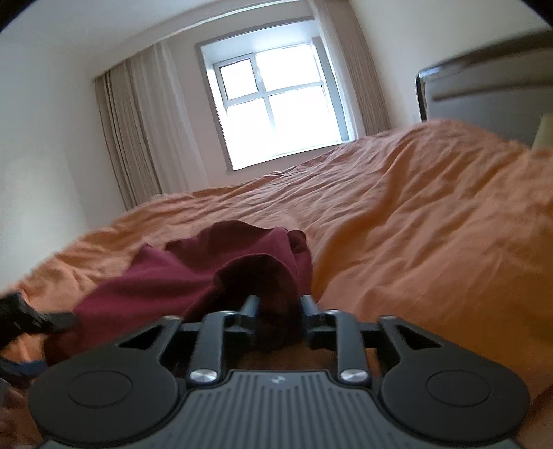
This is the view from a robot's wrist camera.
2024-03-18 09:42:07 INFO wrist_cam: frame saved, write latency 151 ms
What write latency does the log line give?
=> 151 ms
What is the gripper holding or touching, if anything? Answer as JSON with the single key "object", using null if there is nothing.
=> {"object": "maroon garment"}
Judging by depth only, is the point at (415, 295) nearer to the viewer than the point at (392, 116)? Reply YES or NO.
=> YES
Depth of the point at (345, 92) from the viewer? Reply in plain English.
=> 2.36 m from the camera.
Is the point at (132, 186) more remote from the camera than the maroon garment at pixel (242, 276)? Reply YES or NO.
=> YES
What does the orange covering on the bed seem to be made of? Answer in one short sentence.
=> It seems to be made of fabric.
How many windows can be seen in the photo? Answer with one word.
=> One
